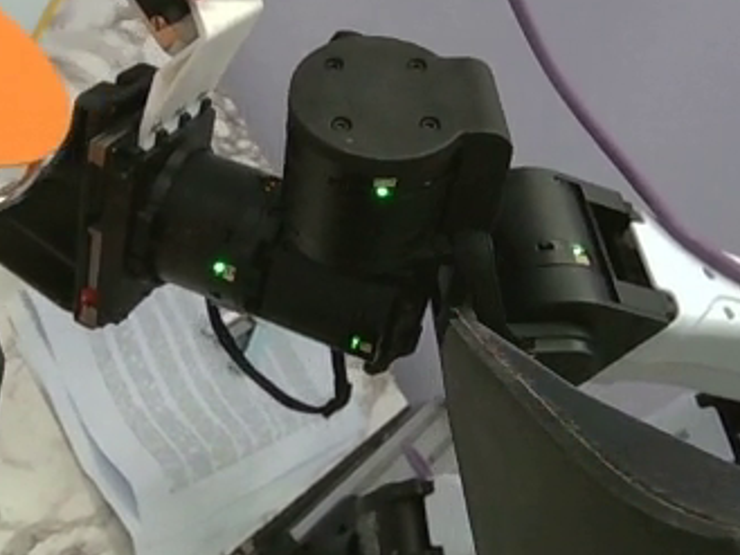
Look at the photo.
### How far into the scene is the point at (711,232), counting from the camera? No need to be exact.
about 0.79 metres

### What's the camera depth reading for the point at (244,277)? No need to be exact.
about 0.33 metres

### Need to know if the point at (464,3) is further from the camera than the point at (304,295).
yes

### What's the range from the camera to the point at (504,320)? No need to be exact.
about 0.32 metres

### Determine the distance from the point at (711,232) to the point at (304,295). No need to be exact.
about 0.56 metres

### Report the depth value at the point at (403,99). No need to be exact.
about 0.28 metres

